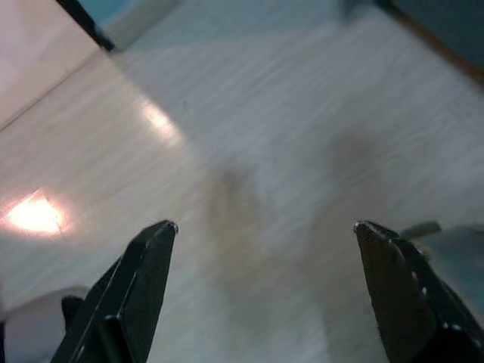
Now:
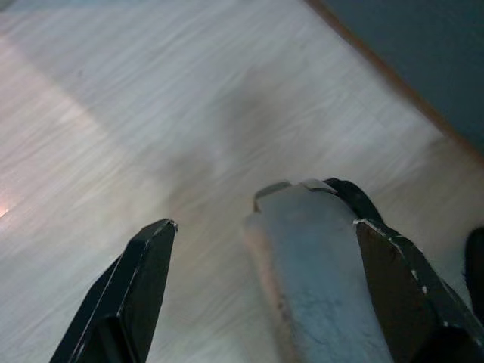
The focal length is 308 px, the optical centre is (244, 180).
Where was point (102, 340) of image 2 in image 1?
on the gripper
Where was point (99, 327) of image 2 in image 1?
on the gripper
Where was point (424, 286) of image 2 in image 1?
on the gripper
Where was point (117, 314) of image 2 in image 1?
on the gripper
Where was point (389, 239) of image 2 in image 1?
on the gripper
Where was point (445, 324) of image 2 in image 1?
on the gripper
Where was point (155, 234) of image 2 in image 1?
on the gripper
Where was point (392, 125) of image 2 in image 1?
out of view
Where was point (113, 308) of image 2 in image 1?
on the gripper
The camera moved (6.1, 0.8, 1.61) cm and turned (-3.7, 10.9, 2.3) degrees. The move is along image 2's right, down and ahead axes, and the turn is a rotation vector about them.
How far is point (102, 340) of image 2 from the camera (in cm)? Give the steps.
Match in image 1: it moves with the camera, so can't triangulate
Estimated depth ≈ 6.4 cm
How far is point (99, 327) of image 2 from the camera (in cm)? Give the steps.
Match in image 1: it moves with the camera, so can't triangulate
Estimated depth ≈ 6.4 cm
